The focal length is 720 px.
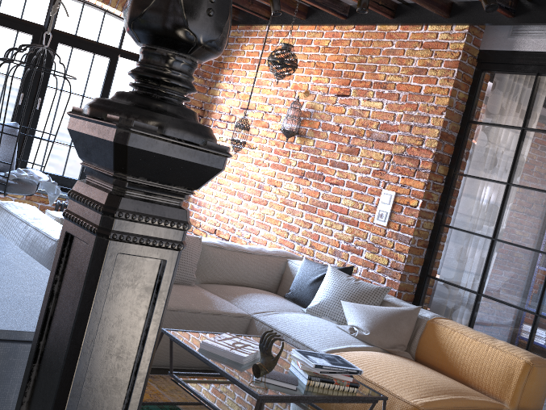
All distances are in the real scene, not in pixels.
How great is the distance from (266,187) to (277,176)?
0.16 metres

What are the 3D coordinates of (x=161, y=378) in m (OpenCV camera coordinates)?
(-0.60, 0.94, 3.89)

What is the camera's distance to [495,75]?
500 cm

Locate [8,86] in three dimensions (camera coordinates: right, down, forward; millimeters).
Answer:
(-15758, -7031, 41594)

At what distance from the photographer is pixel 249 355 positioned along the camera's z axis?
3176mm

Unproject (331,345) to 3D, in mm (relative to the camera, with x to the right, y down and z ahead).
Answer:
(323, 788, 4076)

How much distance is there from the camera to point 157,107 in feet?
3.46

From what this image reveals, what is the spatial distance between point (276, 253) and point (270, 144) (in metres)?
1.28

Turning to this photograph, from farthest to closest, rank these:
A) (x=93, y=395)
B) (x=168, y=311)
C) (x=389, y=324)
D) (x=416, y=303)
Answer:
(x=416, y=303)
(x=389, y=324)
(x=168, y=311)
(x=93, y=395)

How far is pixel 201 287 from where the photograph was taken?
4892 millimetres

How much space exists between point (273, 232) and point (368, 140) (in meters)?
1.23

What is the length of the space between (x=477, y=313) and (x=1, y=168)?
11.9ft

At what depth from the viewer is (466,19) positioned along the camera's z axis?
4942mm

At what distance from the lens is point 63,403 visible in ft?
3.43

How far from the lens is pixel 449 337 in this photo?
14.0ft

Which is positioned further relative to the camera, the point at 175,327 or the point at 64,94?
the point at 64,94

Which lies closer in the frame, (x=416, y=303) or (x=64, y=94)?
(x=416, y=303)

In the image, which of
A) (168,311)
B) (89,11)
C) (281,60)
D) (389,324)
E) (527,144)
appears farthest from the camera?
(89,11)

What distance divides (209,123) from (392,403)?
13.9 ft

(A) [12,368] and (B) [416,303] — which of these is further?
(B) [416,303]

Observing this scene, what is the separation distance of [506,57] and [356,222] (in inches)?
62.3

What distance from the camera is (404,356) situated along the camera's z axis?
428 centimetres

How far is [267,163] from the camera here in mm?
6372
